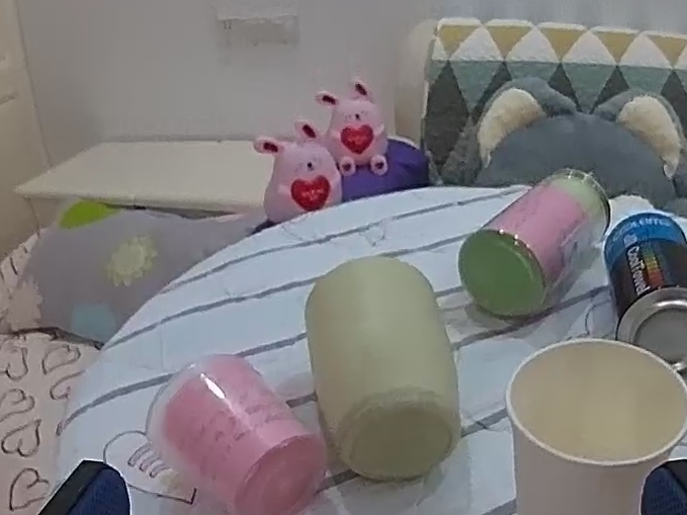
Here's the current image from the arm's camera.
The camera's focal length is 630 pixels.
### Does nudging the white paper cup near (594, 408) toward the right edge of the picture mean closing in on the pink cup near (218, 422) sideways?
No

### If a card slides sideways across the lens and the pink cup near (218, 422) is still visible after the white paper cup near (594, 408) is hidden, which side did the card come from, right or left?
Right

